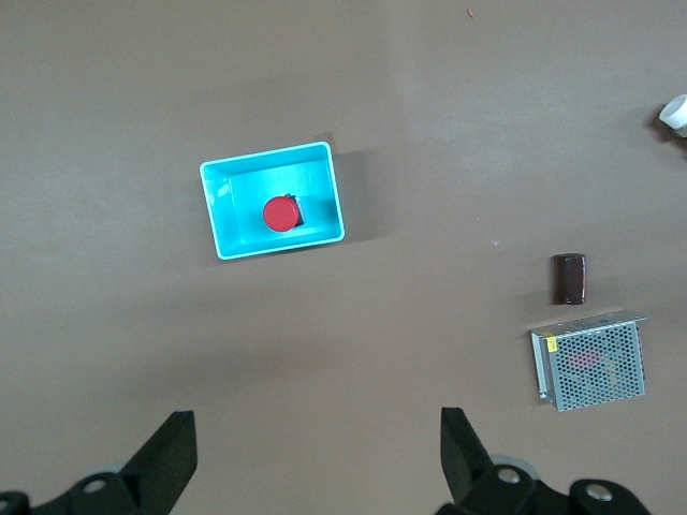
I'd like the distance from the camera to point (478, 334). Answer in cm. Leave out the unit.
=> 54.5
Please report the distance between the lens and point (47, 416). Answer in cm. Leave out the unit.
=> 57.1
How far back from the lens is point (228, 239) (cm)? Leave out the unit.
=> 49.2
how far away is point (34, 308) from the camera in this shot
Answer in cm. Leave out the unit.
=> 54.9
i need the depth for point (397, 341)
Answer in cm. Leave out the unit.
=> 54.8
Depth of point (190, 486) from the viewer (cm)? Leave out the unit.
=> 58.3
